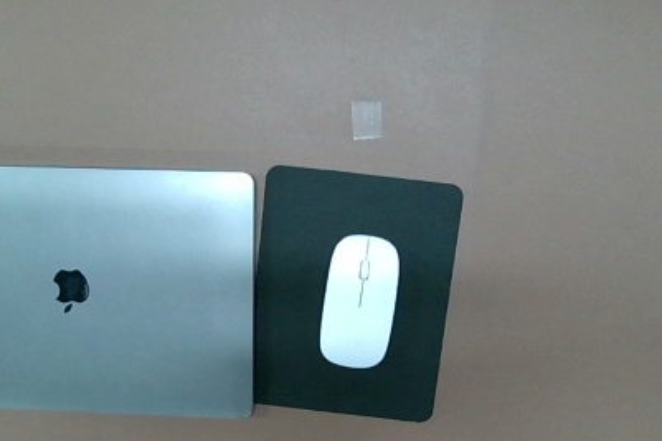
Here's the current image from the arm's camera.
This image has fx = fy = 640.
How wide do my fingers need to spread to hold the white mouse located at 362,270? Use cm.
About 5.8 centimeters, judging by the image.
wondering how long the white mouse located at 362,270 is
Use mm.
113 millimeters, roughly.
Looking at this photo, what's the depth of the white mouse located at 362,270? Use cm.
It's roughly 53.6 centimeters from the lens.
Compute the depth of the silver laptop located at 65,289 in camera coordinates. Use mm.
Somewhere near 539 millimeters.
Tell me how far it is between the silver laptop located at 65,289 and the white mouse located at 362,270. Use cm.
~25.1 centimeters
